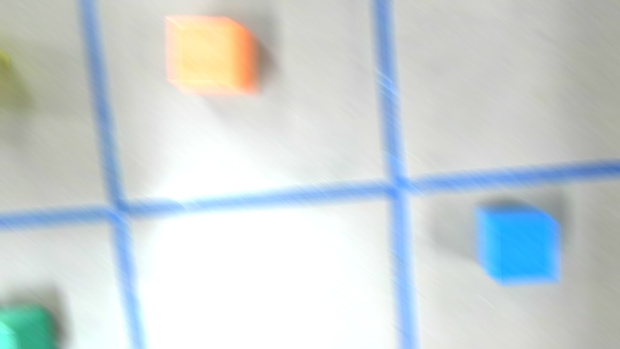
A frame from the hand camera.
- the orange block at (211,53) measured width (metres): 0.06
